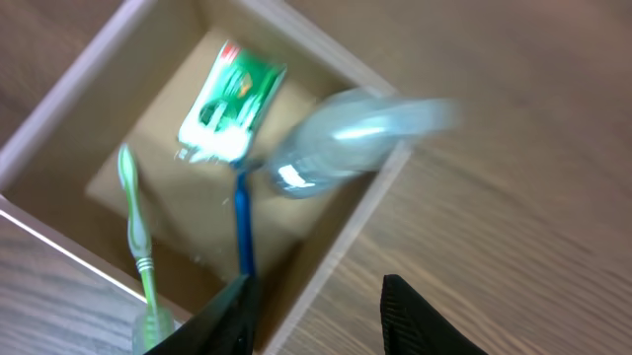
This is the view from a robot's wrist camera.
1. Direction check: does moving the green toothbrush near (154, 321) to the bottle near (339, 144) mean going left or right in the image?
Right
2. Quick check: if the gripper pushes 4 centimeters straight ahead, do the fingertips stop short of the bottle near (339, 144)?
Yes
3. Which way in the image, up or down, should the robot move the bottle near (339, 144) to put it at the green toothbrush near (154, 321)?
Down
